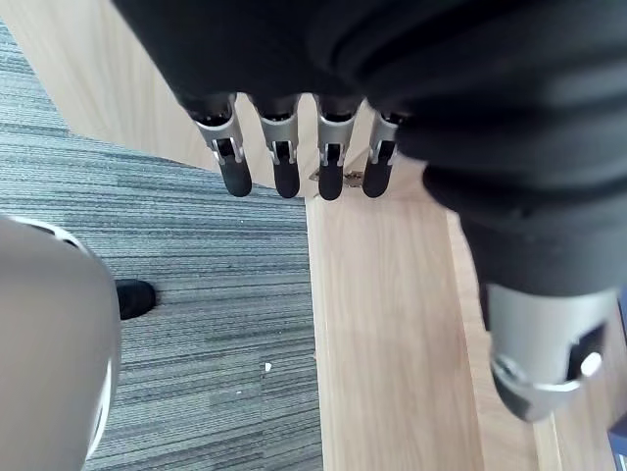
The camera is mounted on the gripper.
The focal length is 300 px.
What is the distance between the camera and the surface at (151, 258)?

about 55.1 centimeters

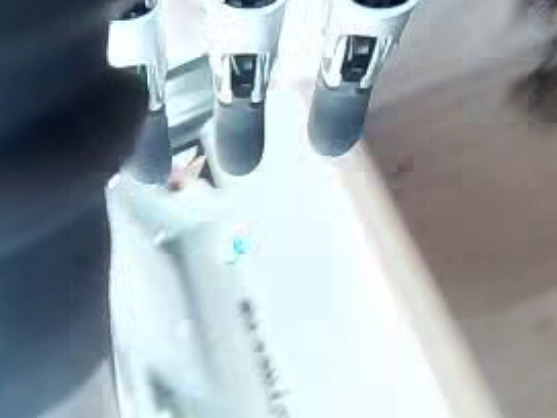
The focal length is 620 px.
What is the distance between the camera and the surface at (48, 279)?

about 6.1 centimeters

